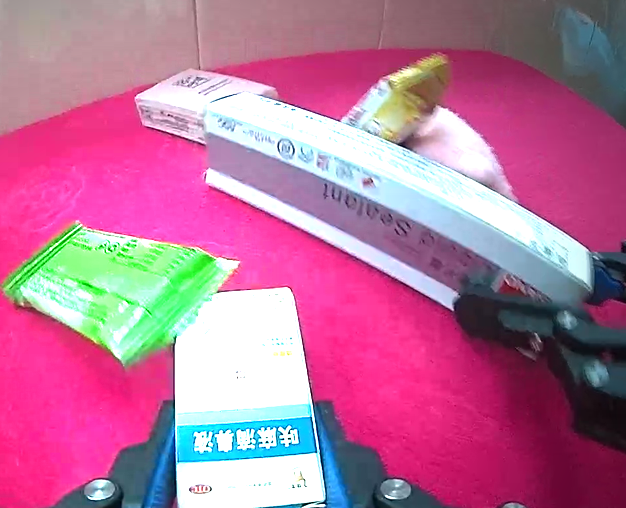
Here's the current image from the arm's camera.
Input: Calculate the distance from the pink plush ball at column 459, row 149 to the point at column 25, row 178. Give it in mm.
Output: approx. 240 mm
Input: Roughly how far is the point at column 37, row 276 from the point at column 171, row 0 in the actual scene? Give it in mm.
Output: approx. 257 mm
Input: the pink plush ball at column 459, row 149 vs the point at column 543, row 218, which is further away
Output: the point at column 543, row 218
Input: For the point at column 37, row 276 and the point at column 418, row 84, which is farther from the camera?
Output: the point at column 418, row 84
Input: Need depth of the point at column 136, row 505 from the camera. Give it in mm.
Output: approx. 63 mm
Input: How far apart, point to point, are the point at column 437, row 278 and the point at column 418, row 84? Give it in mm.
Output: approx. 82 mm
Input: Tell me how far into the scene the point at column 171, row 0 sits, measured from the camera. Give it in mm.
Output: approx. 269 mm
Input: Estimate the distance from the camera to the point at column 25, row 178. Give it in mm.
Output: approx. 199 mm
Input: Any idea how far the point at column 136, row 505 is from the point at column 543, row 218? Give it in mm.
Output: approx. 243 mm
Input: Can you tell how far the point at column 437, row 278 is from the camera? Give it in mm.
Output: approx. 157 mm
